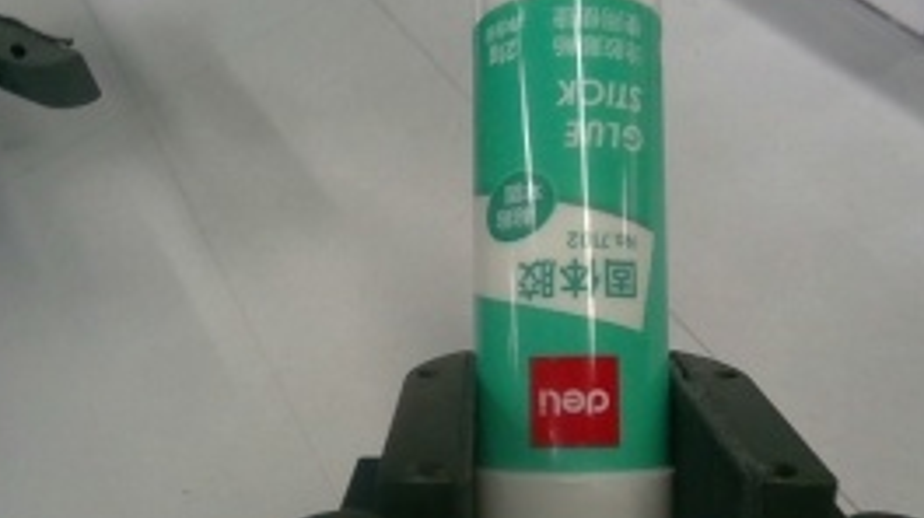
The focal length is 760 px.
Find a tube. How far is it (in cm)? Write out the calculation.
Location: (568, 103)
Opposite edges: (478, 324), (667, 322)
Size in pixels = sqrt((667 - 478)^2 + (324 - 322)^2) = 189 px
Physical size: about 2.0 cm
Depth = focal length * physical size / size in pixels = 760 * 2.0 / 189 = 8.0 cm
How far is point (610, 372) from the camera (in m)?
0.077
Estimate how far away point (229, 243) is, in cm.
23.1
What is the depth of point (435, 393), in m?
0.085
